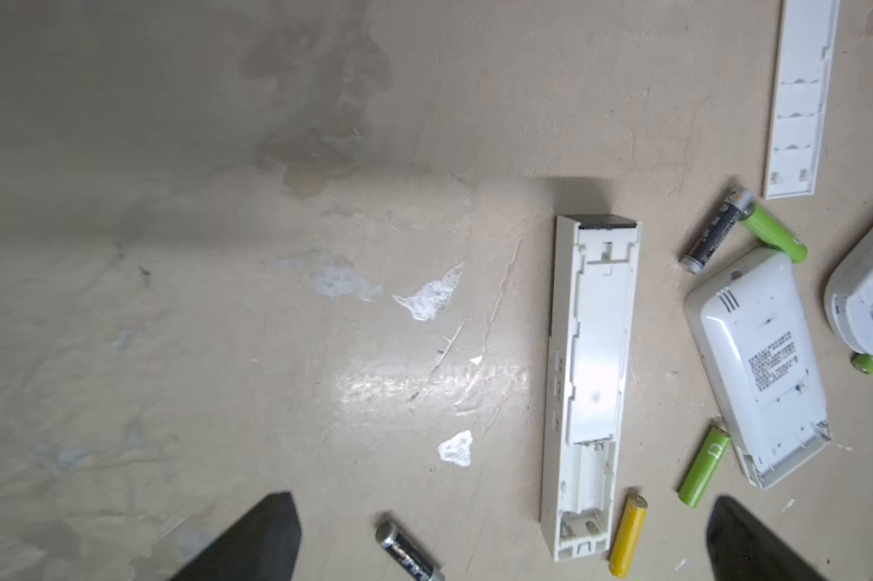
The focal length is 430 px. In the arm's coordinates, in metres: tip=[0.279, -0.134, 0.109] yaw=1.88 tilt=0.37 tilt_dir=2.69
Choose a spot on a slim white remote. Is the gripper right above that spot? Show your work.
Slim white remote: pixel (588, 382)
Where the gripper would land: (439, 358)
Error right in the image ~ 0.059 m
Error up in the image ~ -0.008 m
Image right, in the arm's axes = (cos(yaw), sin(yaw)) = (cos(1.88), sin(1.88)) = (-0.304, 0.953)
Image up, in the arm's axes = (-sin(yaw), cos(yaw)) = (-0.953, -0.304)
Move = error right * image right + error up * image up = 0.059 * (-0.304, 0.953) + (-0.008) * (-0.953, -0.304) = (-0.010, 0.059) m
Goal = tip + move = (0.279, -0.134) + (-0.010, 0.059) = (0.269, -0.075) m
Length of the move = sqrt((-0.010)**2 + 0.059**2) = 0.060 m
Lined up (within 0.02 m)? 0.060 >= 0.02, so no
